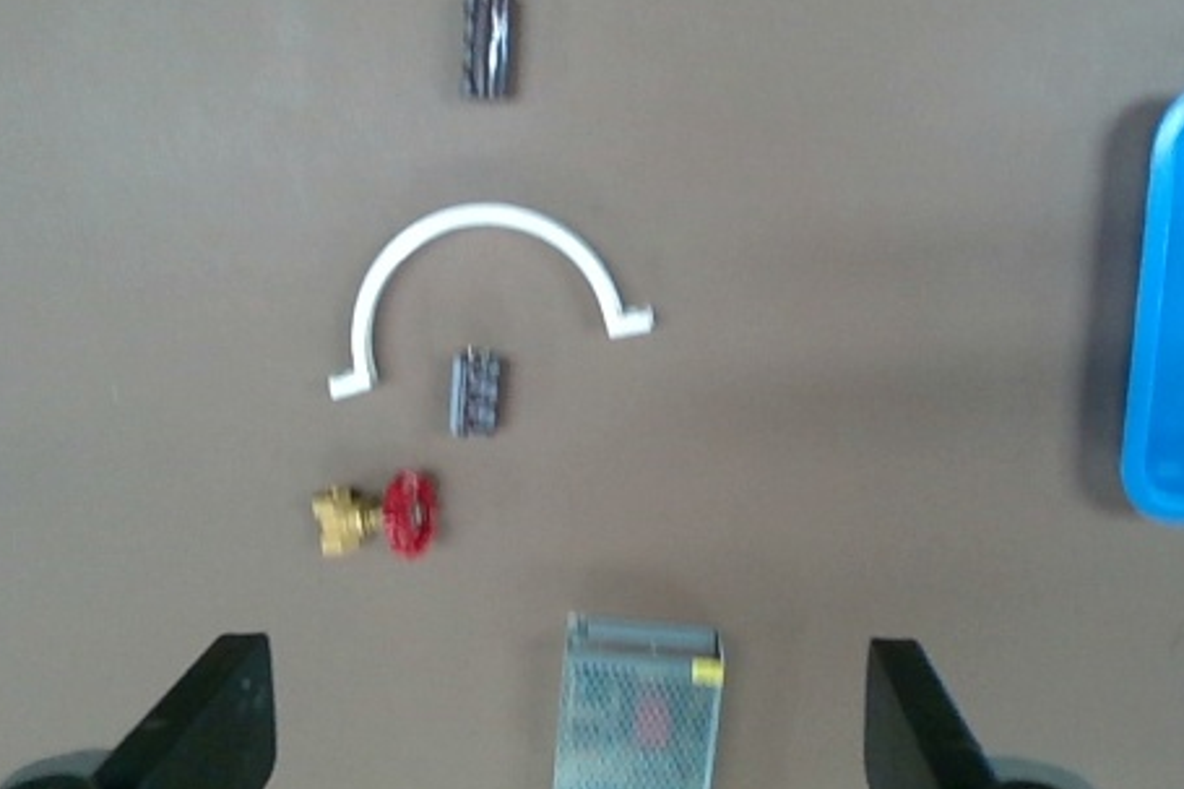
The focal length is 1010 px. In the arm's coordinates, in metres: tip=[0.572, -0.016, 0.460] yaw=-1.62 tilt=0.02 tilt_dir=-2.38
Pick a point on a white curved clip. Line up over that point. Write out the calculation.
White curved clip: pixel (628, 321)
Spot straight below the gripper: (604, 335)
Gap right in the image ≈ 0.014 m
Gap up in the image ≈ 0.011 m
Image right, in the arm's axes = (cos(yaw), sin(yaw)) = (cos(-1.62), sin(-1.62)) = (-0.049, -0.999)
Image up, in the arm's axes = (-sin(yaw), cos(yaw)) = (0.999, -0.049)
Move = gap right · image right + gap up · image up = 0.014 · (-0.049, -0.999) + 0.011 · (0.999, -0.049) = (0.010, -0.015) m
Goal = tip + move = (0.572, -0.016) + (0.010, -0.015) = (0.582, -0.031) m
Distance to move = √(0.010² + (-0.015)²) = 0.018 m
Lined up before the move (within 0.02 m)? 0.018 < 0.02, so yes
